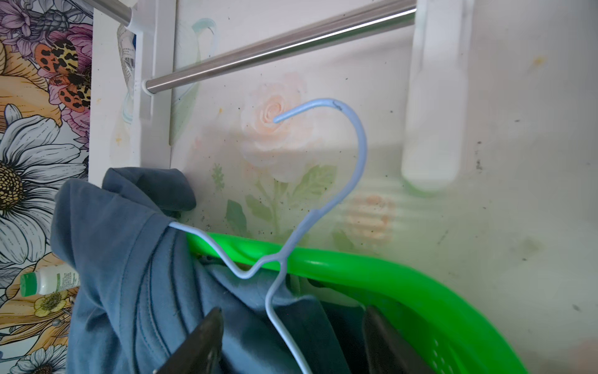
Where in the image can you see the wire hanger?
(362, 149)

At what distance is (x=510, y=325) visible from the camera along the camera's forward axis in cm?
14.7

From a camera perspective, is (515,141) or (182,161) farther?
(182,161)

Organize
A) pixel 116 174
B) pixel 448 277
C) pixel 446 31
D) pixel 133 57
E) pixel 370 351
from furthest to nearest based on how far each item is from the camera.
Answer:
pixel 133 57 > pixel 116 174 > pixel 448 277 > pixel 446 31 > pixel 370 351

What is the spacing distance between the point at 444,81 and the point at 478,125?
55 millimetres

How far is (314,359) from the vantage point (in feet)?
0.45

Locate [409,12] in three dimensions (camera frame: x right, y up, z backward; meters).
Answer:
(0.081, 0.118, -0.145)

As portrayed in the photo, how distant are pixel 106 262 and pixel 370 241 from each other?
0.693ft

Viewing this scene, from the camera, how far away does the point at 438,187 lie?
0.14 m

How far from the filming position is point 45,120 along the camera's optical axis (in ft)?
1.61

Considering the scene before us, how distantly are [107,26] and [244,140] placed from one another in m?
0.48

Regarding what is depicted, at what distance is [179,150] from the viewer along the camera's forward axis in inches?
13.15

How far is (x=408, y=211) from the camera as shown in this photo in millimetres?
178

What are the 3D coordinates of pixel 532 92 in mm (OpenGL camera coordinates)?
(162, 66, -142)

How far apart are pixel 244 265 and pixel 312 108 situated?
162 millimetres

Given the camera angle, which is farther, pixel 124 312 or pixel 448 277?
pixel 448 277

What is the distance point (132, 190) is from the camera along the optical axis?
0.600 ft

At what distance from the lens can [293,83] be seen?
0.762 ft
